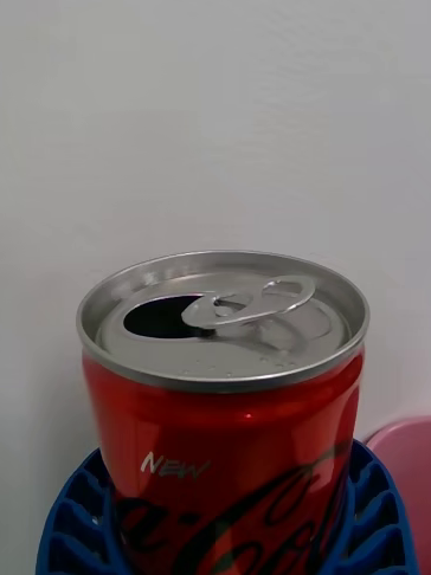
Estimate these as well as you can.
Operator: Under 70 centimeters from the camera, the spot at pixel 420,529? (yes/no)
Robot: yes
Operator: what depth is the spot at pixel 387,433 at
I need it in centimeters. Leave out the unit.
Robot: 29.4
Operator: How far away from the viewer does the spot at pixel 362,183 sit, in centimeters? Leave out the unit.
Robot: 20.5
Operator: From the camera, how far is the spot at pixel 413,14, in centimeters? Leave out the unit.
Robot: 18.4
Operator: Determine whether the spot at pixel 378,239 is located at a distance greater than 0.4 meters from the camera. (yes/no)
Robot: no
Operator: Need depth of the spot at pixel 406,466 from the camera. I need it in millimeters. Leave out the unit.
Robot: 306
